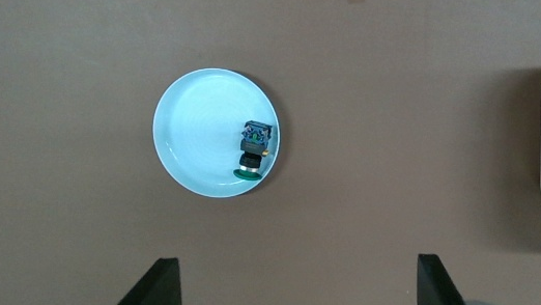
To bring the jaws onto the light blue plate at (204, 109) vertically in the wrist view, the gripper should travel 0.029 metres up.
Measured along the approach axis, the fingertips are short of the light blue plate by 0.415 metres.
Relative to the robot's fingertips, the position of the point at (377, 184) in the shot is higher.
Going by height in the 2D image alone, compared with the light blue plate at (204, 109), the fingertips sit lower.
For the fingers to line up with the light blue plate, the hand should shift 0.165 metres left.
